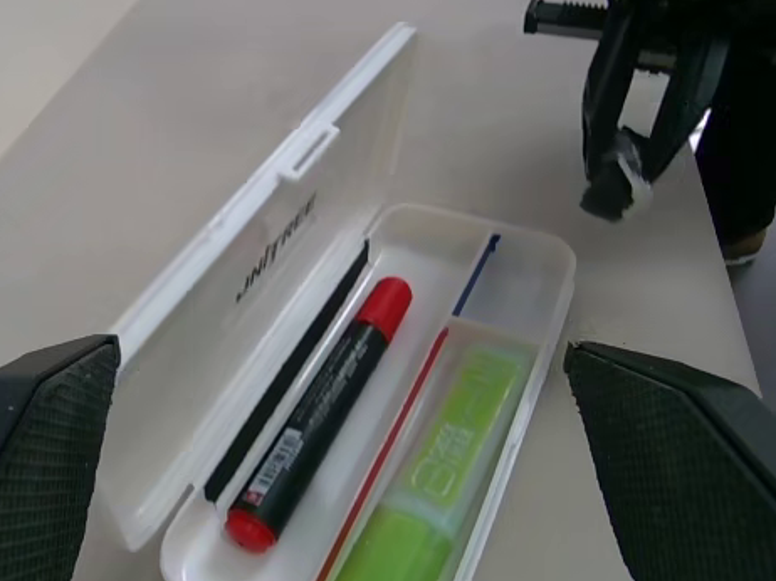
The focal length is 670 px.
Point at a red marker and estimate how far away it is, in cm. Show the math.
Pixel: (326, 420)
Opposite edges: (301, 402), (342, 425)
Size in pixels = √((342 - 301)² + (425 - 402)²) = 47 px
Real size ≈ 1.6 cm
Depth = focal length × real size / size in pixels = 670 × 1.6 / 47 = 22.8 cm
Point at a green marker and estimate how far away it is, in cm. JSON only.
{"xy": [427, 502], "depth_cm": 20.8}
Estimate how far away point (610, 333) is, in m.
0.254
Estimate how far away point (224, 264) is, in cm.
18.9
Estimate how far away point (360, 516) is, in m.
0.214
